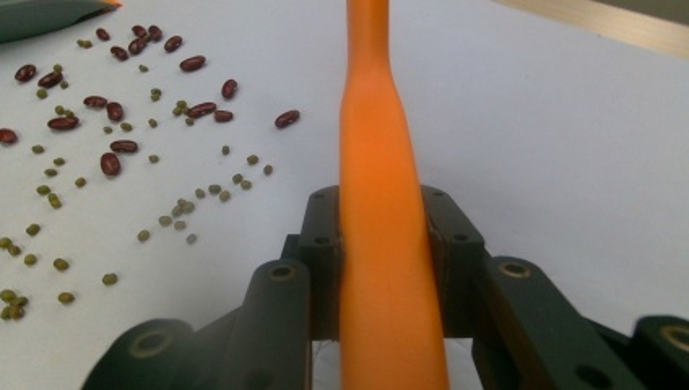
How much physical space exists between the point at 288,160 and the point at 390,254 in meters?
0.122

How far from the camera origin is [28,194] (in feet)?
0.579

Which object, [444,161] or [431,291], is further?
[444,161]

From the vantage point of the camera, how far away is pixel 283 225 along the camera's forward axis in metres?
0.167

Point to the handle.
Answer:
(377,104)

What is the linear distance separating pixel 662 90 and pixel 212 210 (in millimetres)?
282

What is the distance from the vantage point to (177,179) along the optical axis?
182mm

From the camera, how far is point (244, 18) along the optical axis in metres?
0.274

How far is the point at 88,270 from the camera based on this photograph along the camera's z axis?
15.3 cm

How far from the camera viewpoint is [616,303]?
0.145 meters

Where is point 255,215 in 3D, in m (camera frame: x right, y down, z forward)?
(-0.042, 0.010, 0.169)

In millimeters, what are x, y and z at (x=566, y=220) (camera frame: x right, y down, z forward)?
(107, 13, 168)

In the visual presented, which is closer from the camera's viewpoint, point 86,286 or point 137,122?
point 86,286

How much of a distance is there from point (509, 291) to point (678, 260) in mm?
153

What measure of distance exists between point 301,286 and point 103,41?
0.937 feet

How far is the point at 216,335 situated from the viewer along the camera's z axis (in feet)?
0.207

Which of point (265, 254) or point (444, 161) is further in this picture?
point (444, 161)

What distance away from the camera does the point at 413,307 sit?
0.071 meters
